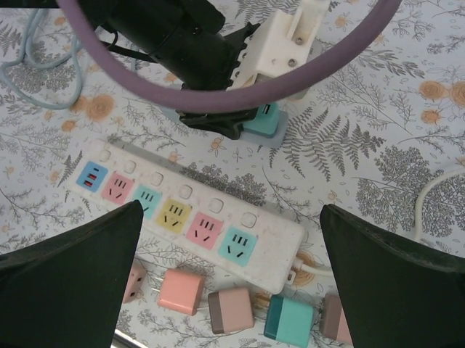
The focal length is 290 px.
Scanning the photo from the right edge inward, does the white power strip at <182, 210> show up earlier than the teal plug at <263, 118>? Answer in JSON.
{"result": "no"}
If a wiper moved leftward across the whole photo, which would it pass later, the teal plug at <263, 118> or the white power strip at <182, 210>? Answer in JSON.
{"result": "the white power strip"}
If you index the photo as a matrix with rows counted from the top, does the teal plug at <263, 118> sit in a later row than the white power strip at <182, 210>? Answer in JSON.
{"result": "no"}
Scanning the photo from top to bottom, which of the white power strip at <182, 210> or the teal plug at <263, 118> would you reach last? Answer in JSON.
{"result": "the white power strip"}
